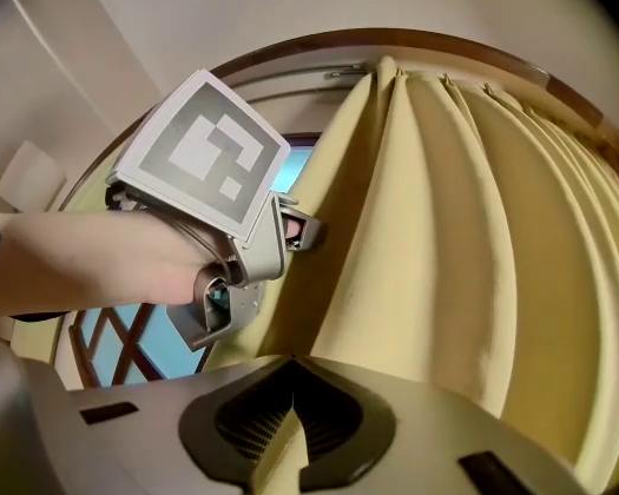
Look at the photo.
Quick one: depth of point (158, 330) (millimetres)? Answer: Point (158, 330) lies at roughly 315 mm from the camera.
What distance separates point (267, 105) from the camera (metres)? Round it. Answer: Point (267, 105) appears at a camera distance of 0.83 m.
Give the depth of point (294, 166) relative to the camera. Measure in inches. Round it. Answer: The z-distance from the camera to point (294, 166) is 20 in.
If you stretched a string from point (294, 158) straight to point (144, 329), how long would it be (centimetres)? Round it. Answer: Between point (294, 158) and point (144, 329), the distance is 64 cm.
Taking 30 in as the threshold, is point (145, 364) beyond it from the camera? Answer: No.
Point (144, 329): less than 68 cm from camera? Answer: Yes.
